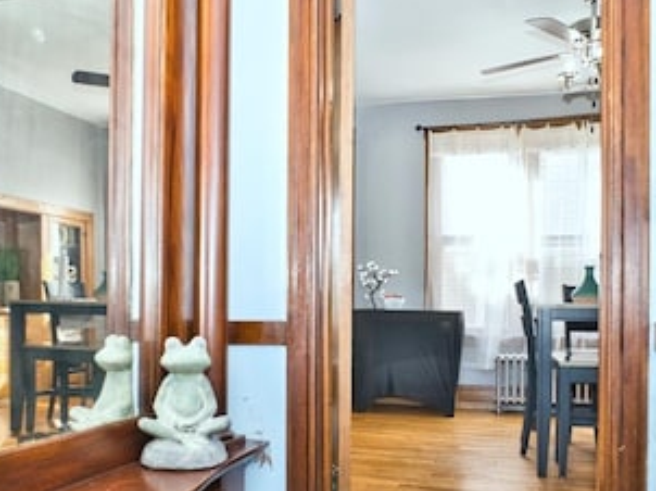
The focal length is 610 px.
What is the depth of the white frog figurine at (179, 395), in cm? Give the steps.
Endpoints: (176, 337), (176, 470)
True span ≈ 35.0 cm
Span in the image = 470 − 337 = 133 px
Distance from the camera = focal length × true span / span in the image = 610 × 35.0 / 133 = 160.5 cm
